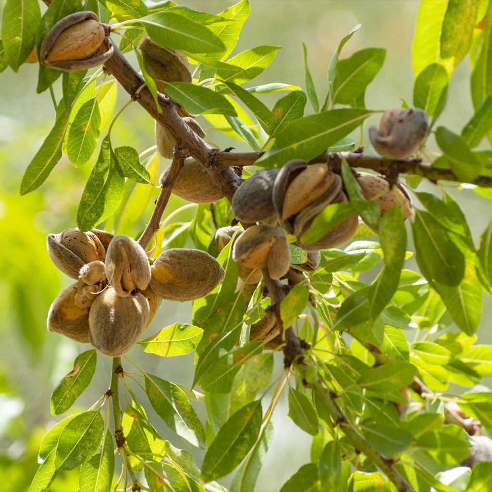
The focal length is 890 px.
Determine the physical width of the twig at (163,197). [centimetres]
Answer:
0.6 cm
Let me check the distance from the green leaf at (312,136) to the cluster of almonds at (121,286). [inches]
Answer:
4.9 in
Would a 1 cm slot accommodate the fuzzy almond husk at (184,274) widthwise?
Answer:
No
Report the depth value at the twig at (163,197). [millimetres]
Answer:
492 mm
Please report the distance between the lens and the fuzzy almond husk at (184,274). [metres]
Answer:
0.455 m
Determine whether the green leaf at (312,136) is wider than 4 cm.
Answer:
No
